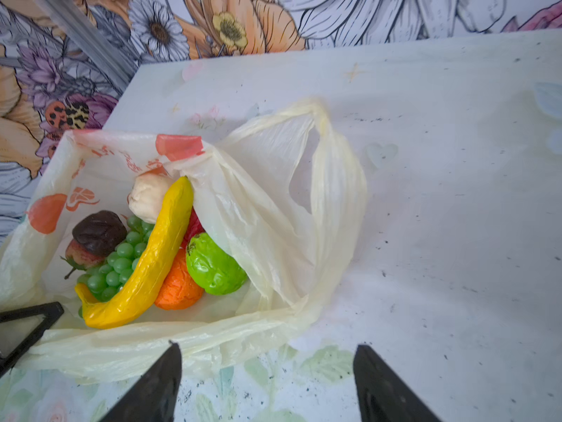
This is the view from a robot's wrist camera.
[request] distance from fingertips to the plastic bag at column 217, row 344? No need to be exact.
[reply] 14cm from the fingertips.
[request] How big is the sideways gap from the hand to the strawberry at column 81, row 259, and which way? No need to be exact.
[reply] Roughly 22cm to the left for the strawberry at column 81, row 259.
[request] Sideways move to line up with the green round fruit at column 215, row 270, please. No need to be exact.
[reply] Something like 5cm to the left.
[request] The strawberry at column 81, row 259: still ahead of the fingertips after they advance 30cm in the direction they face? (Y/N)
[reply] N.
